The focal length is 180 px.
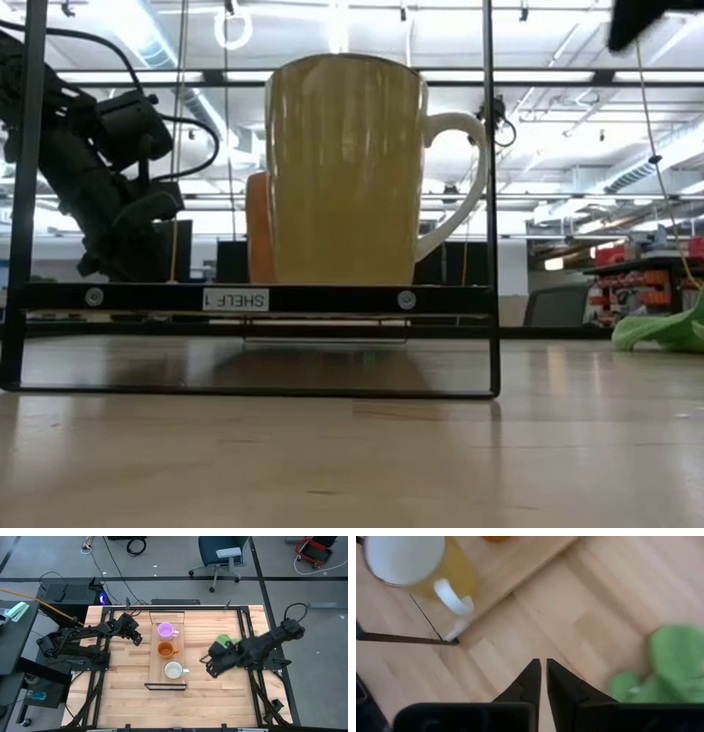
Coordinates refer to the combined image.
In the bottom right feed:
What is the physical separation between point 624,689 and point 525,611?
224 millimetres

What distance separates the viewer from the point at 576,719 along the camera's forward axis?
2.44 inches

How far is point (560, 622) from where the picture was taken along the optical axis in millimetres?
333

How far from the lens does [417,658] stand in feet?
1.12

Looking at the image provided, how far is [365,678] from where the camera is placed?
1.135ft

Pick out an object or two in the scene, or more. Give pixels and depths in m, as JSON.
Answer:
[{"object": "white mug", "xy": [410, 560], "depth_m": 0.187}]

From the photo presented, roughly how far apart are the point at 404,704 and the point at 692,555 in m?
0.60

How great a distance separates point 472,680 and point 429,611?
6.10 inches

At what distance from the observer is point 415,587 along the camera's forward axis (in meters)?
0.19

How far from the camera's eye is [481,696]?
318 mm

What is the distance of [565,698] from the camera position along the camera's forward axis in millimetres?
73

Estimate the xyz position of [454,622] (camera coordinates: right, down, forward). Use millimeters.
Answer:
(-131, -23, 313)

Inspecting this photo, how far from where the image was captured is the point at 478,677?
1.059 ft

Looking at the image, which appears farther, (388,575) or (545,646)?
(545,646)

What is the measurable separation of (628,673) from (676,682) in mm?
67

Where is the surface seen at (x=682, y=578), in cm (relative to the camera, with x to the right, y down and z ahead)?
(29.3, -10.7, 33.1)
